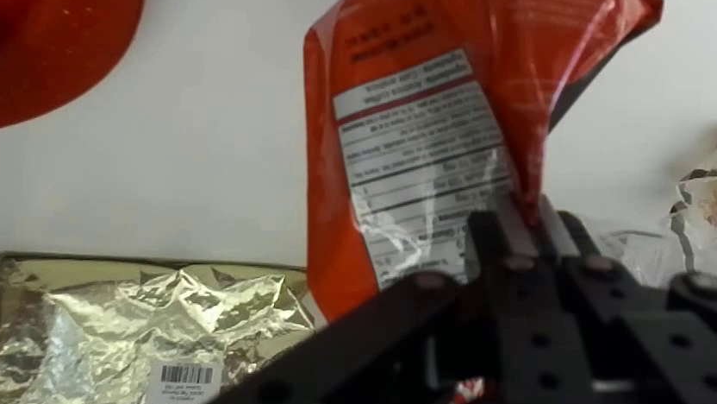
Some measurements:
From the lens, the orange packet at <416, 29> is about 17 centimetres away.
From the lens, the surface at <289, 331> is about 57 centimetres away.
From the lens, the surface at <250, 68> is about 32 centimetres away.
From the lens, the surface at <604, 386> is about 10 centimetres away.
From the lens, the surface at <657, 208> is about 54 centimetres away.
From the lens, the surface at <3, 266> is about 49 centimetres away.
